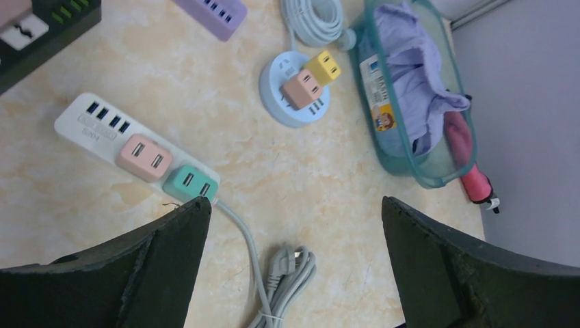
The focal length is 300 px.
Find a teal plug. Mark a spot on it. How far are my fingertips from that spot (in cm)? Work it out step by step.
Where the fingertips would meet: pixel (294, 202), depth ~ 14.9 cm
Teal plug: pixel (188, 184), depth ~ 27.3 cm
Forward = object depth - fingertip depth = 27.3 - 14.9 = 12.4 cm
Right of the fingertips ~ -9.8 cm
Down from the fingertips ~ -0.1 cm
Distance = sqrt(forward**2 + right**2 + down**2) = sqrt(12.4**2 + (-9.8)**2 + (-0.1)**2) = 15.8 cm
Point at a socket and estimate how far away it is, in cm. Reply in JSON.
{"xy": [220, 14], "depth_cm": 37.4}
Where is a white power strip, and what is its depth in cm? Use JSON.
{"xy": [99, 131], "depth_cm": 27.6}
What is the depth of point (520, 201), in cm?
74.6
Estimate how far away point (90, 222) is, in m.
0.29
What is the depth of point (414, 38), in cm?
50.3
